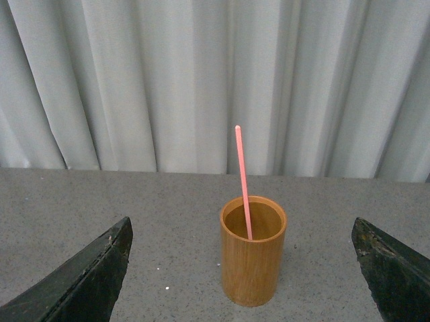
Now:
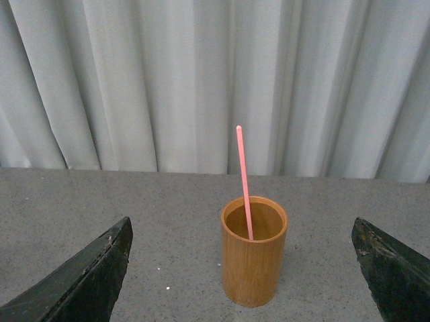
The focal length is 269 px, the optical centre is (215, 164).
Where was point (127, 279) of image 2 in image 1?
[127, 279]
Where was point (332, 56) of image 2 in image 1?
[331, 56]
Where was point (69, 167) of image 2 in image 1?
[69, 167]
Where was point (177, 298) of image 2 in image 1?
[176, 298]
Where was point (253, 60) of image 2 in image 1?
[252, 59]
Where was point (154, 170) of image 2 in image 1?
[153, 170]
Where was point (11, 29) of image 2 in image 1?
[10, 29]
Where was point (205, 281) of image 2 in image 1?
[205, 281]
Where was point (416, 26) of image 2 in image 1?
[414, 26]
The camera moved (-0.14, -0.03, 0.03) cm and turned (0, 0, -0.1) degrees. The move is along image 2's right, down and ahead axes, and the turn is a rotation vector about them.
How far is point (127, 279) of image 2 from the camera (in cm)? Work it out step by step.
Same point in image 1: (127, 279)
Lens distortion: small
With the camera's turn undone = (127, 279) rotated by (0, 0, 0.1) degrees = (127, 279)
Disparity in x = 127 - 127 = 0 px, too small to triangulate
Depth by eye ~ 39.8 cm
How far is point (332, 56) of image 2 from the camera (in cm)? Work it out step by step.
Same point in image 1: (331, 56)
Lens distortion: small
With the camera's turn undone = (331, 56) rotated by (0, 0, 0.1) degrees = (331, 56)
Disparity in x = 331 - 332 = -1 px, too small to triangulate
Depth by eye ~ 50.6 cm
